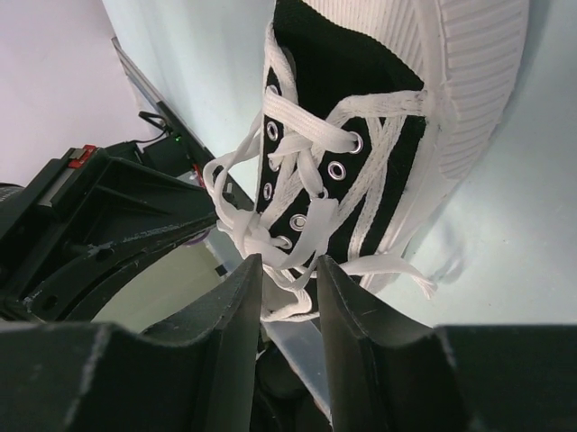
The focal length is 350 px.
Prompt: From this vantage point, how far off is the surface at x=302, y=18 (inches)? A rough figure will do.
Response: 5 in.

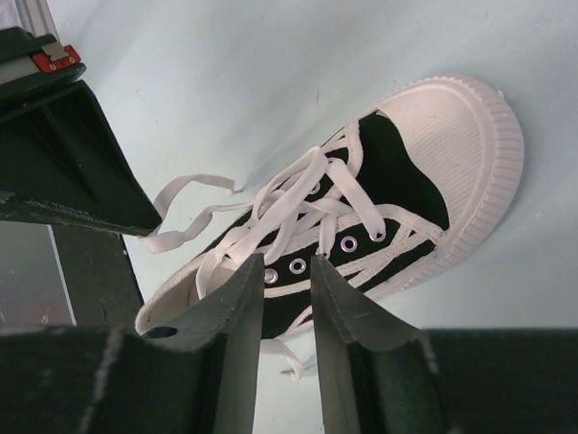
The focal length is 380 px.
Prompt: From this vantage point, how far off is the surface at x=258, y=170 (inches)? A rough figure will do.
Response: 12 in.

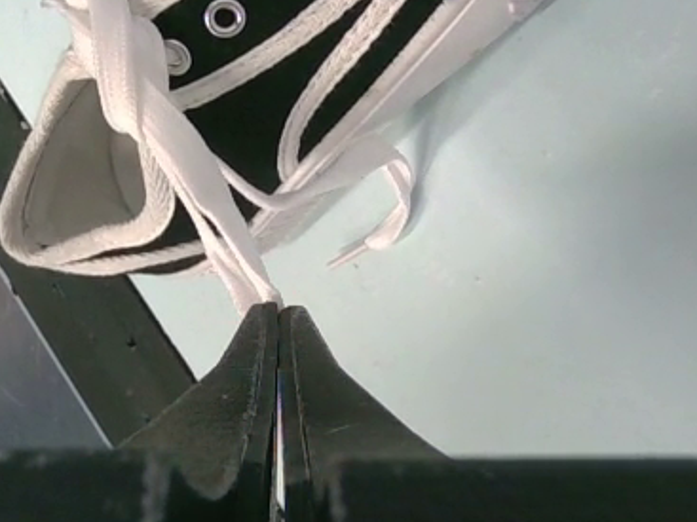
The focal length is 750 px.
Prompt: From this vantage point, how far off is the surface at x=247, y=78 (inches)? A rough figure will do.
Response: 7 in.

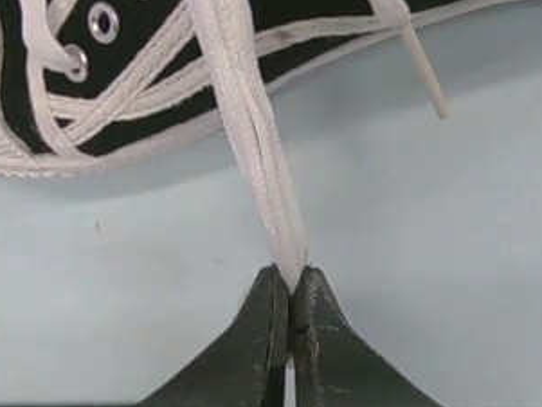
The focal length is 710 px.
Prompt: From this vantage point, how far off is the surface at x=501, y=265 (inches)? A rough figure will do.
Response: 7 in.

